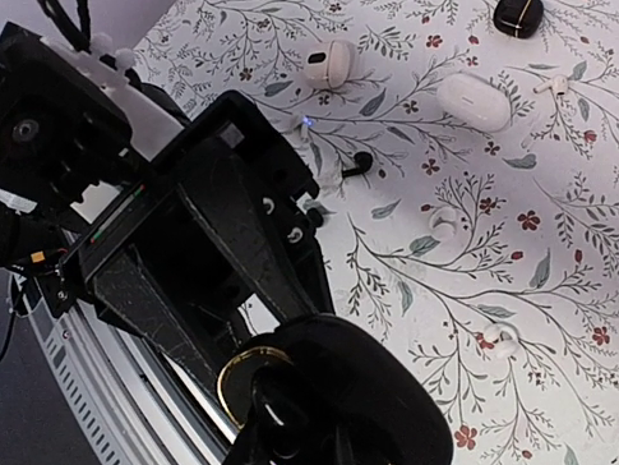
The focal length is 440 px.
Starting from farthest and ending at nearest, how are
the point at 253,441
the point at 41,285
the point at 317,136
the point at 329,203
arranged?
the point at 41,285
the point at 317,136
the point at 329,203
the point at 253,441

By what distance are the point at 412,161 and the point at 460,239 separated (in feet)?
0.26

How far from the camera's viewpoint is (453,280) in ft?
1.04

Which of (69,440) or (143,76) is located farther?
(143,76)

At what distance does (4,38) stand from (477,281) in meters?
0.32

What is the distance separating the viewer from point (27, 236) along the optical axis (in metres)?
0.44

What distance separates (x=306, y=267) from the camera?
0.16 m

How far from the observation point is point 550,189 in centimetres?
30.7

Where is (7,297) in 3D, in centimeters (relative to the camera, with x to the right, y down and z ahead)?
(-43.4, 9.8, 51.9)

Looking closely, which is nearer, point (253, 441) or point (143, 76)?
point (253, 441)

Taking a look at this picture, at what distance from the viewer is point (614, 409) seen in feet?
0.80

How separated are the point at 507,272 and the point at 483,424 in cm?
11.4

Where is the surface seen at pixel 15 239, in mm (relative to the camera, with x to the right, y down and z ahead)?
(-331, 11, 416)

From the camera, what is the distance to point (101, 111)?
0.10 meters

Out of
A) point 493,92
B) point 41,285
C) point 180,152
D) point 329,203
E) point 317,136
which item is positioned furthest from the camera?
point 41,285

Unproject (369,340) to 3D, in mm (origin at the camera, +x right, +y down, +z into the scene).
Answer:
(13, 24, 94)

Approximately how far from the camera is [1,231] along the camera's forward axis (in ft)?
1.28

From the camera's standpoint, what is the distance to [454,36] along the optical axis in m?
0.38

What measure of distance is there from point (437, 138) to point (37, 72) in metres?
0.33

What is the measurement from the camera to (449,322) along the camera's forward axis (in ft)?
1.02

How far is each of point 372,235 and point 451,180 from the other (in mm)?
79

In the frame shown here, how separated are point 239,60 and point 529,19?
31.7 cm

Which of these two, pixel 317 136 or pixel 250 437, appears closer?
pixel 250 437
